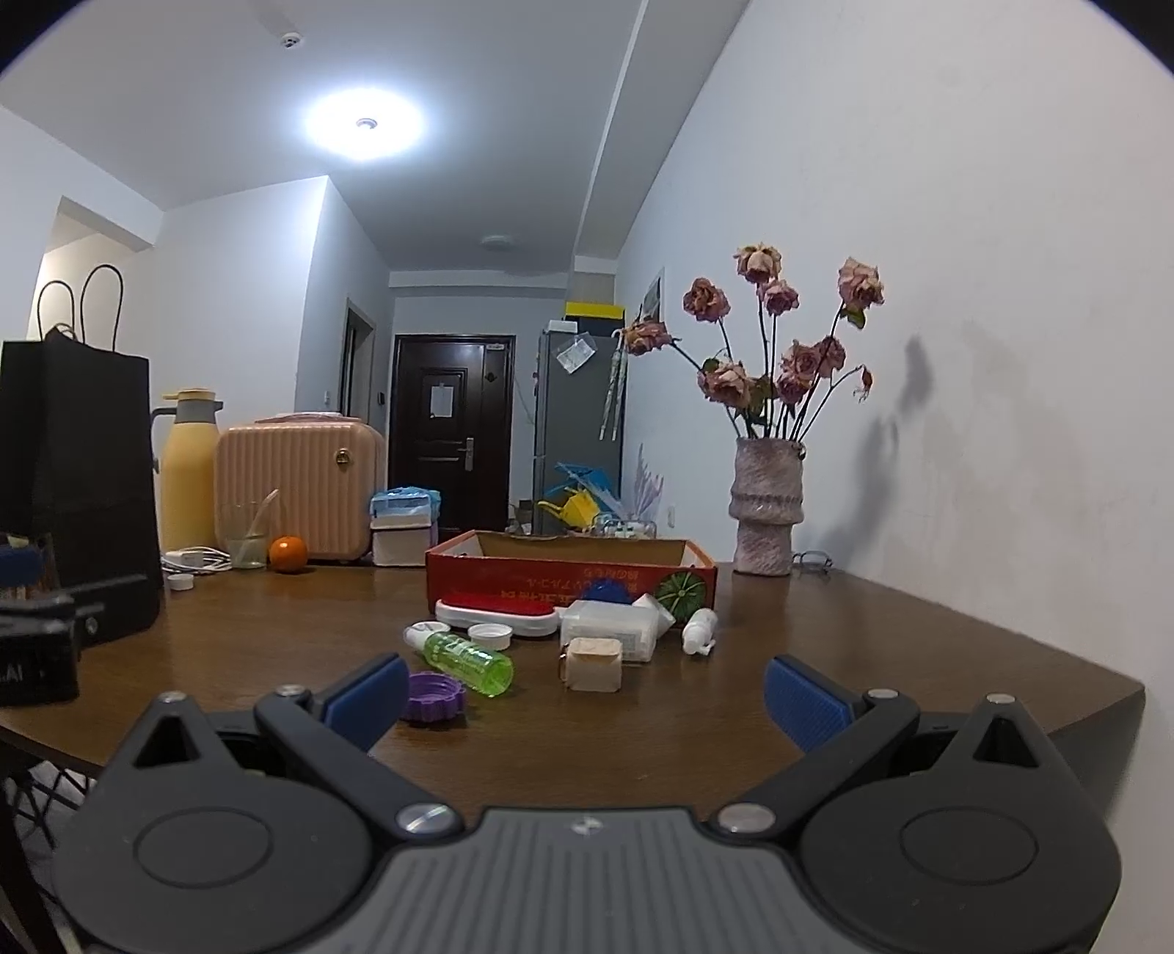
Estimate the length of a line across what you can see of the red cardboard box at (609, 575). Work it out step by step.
Actual span ≈ 31.9 cm
Edges: (426, 568), (716, 580)
Span in pixels = √((716 - 426)² + (580 - 568)²) = 290 px
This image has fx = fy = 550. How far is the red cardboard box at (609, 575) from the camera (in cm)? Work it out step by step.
Depth = focal length × actual span / span in pixels = 550 × 31.9 / 290 = 60.5 cm
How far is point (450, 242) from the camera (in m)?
3.868
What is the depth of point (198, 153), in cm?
191.7
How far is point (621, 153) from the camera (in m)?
2.310
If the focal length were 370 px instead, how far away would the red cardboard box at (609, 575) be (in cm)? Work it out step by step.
Depth = focal length × actual span / span in pixels = 370 × 31.9 / 290 = 40.7 cm
